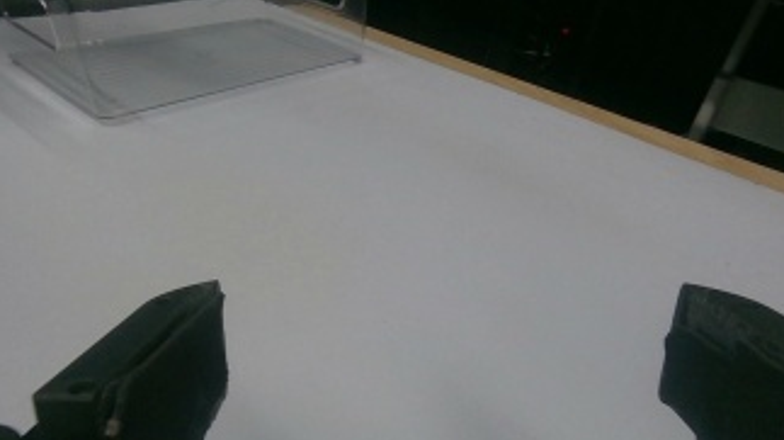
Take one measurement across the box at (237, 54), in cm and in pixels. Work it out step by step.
Real size ≈ 27.4 cm
Opposite edges: (13, 54), (360, 54)
Size in the image = 360 - 13 = 347 px
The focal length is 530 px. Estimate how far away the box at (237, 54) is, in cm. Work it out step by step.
Distance = focal length × real size / size in the image = 530 × 27.4 / 347 = 41.9 cm
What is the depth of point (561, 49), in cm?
152.1
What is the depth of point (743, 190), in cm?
36.2
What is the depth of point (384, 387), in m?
0.202
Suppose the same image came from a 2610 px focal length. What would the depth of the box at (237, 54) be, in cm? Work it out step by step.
Distance = focal length × real size / size in the image = 2610 × 27.4 / 347 = 206.1 cm
